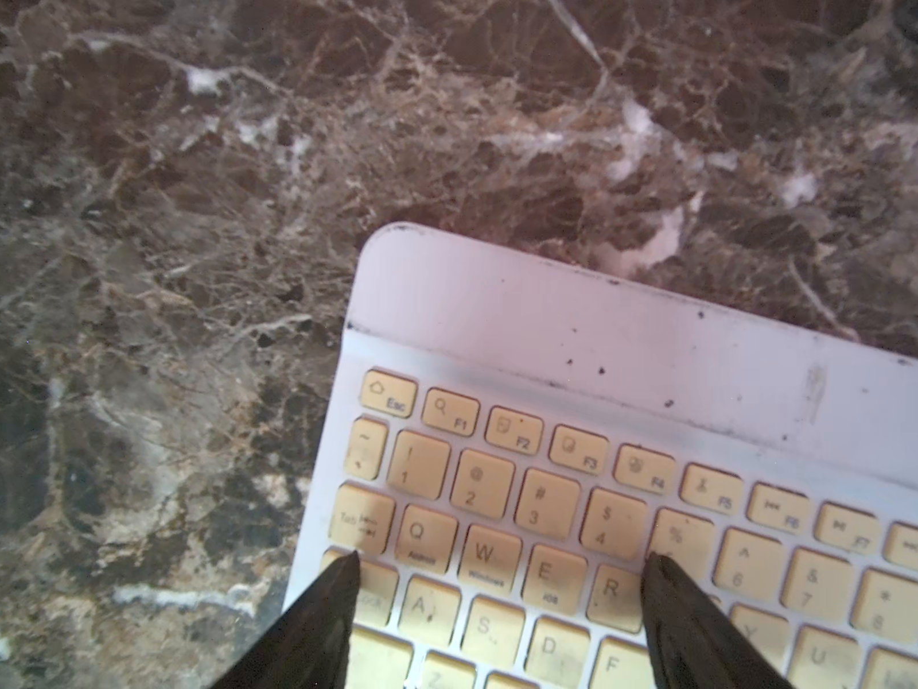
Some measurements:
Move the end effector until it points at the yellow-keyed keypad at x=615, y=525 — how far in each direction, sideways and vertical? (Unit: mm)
29 millimetres to the right; 7 millimetres up
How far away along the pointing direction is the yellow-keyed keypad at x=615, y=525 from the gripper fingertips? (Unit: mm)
8 millimetres
